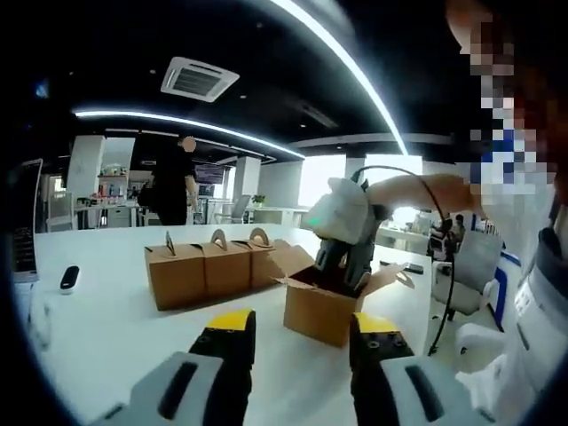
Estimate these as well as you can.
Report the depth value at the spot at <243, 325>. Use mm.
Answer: 84 mm.
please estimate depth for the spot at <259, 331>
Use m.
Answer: 0.232 m.
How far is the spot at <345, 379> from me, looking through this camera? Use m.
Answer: 0.152 m.
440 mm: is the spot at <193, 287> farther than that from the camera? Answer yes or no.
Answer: No.
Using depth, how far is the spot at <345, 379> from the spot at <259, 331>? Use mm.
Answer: 135 mm.
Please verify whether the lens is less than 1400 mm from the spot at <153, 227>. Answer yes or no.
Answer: Yes.
